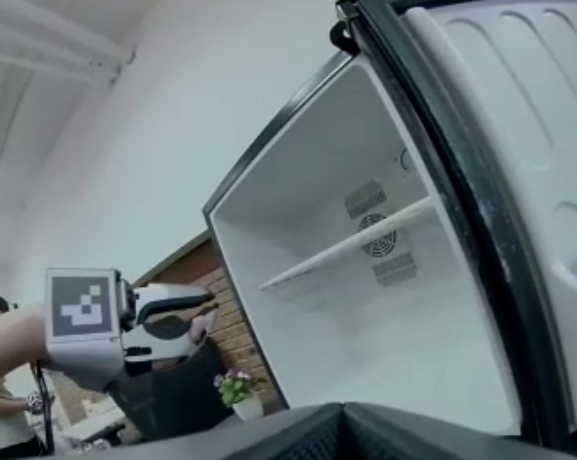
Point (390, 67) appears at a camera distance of 0.173 meters.
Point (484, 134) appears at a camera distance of 0.145 meters.
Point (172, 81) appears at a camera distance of 1.345 meters.
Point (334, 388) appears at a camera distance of 0.463 meters.
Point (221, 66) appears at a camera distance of 1.181 meters.
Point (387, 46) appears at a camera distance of 0.172 meters.
